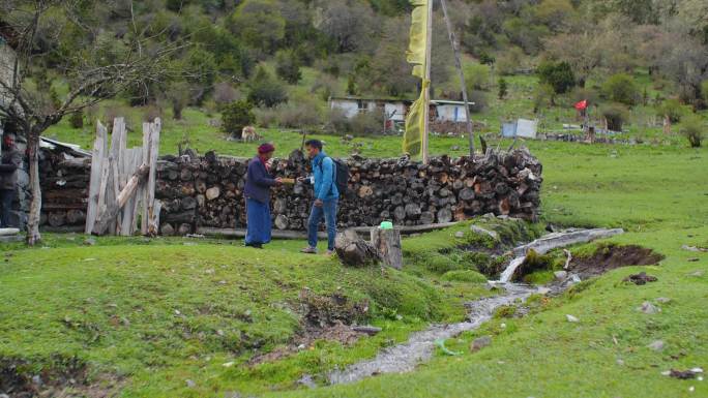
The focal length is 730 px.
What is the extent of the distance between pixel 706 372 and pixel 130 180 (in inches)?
494

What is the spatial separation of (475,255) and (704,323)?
7.57 metres

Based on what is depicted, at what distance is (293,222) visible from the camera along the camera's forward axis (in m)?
17.8

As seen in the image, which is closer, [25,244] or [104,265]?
[104,265]

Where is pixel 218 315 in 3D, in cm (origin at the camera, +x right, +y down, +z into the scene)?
(-143, 124, 774)

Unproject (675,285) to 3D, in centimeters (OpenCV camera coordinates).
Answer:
(383, 104, 873)

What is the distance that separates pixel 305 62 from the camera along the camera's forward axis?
2741 inches

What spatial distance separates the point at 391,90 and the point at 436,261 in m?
44.7

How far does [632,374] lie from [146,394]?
13.2 feet

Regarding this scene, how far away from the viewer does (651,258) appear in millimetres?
11977

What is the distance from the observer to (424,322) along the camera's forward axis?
29.3 ft

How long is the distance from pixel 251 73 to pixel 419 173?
4269cm

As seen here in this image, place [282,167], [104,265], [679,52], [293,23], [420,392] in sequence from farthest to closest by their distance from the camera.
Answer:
1. [293,23]
2. [679,52]
3. [282,167]
4. [104,265]
5. [420,392]

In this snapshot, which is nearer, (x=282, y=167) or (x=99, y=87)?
(x=99, y=87)

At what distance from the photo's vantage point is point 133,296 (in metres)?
7.93

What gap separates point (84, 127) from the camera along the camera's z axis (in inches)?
1240

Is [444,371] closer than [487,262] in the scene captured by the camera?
Yes

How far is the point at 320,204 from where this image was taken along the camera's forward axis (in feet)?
41.4

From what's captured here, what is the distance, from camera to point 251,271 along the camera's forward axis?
916 centimetres

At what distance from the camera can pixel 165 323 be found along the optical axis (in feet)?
24.3

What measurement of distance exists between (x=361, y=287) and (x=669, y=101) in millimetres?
46269

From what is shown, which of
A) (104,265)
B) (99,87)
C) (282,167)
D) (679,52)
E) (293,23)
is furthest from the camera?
(293,23)

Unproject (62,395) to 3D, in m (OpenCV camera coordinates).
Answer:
(-2.45, 1.65, 6.15)
